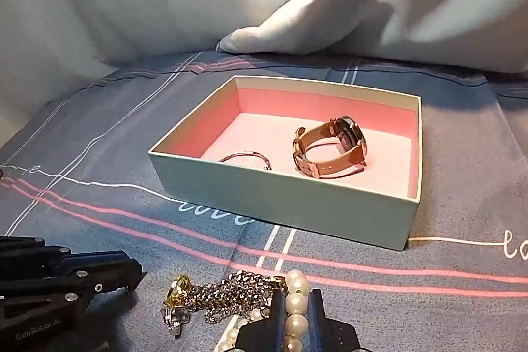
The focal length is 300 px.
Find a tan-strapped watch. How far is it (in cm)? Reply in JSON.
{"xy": [342, 128], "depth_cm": 25.7}
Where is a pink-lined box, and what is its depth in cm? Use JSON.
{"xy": [372, 205], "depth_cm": 18.0}
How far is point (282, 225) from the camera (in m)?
0.225
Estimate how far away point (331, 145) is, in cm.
28.8
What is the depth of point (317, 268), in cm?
19.7
